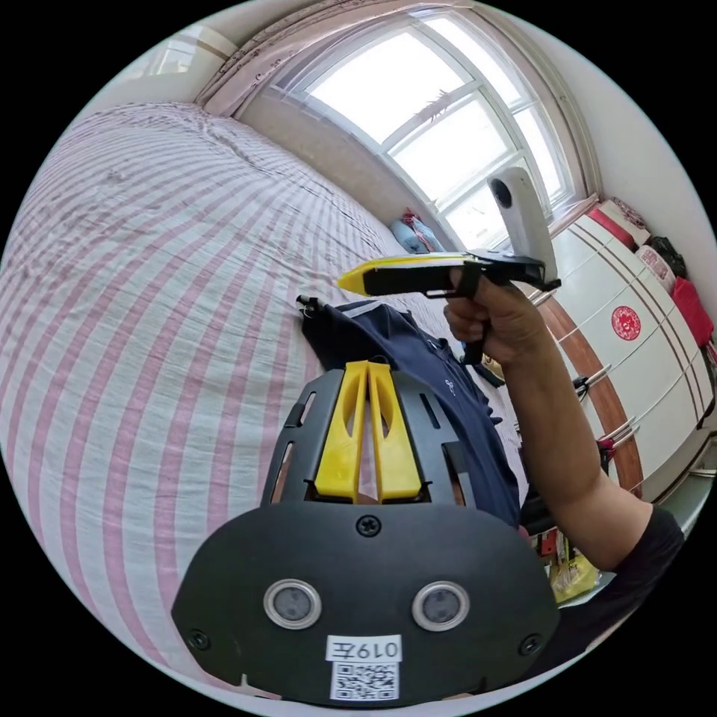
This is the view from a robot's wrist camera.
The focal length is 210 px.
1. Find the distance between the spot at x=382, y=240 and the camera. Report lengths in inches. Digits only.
32.3
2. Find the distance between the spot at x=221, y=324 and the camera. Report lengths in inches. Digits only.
6.0
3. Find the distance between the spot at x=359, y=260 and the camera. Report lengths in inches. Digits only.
19.7
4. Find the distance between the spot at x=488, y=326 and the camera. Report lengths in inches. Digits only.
7.0
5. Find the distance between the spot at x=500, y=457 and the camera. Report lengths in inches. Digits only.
17.4
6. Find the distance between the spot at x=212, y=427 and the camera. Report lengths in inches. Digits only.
4.5
